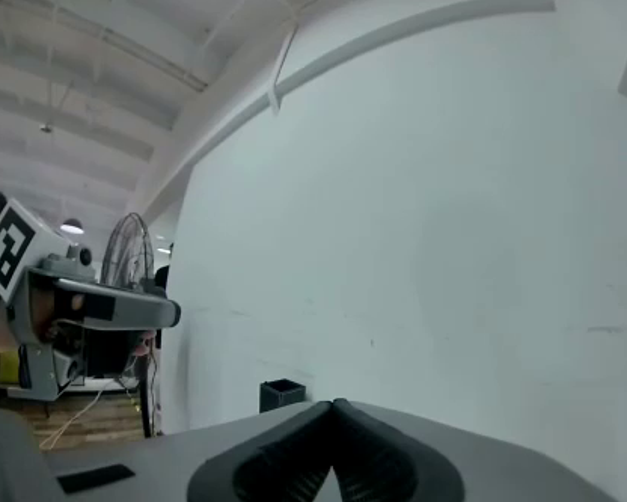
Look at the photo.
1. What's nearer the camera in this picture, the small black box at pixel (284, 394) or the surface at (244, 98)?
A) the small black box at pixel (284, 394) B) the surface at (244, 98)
A) the small black box at pixel (284, 394)
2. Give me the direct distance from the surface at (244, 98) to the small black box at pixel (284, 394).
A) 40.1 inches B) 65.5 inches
B) 65.5 inches
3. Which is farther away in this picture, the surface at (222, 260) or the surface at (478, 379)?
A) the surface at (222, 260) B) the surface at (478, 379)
A) the surface at (222, 260)
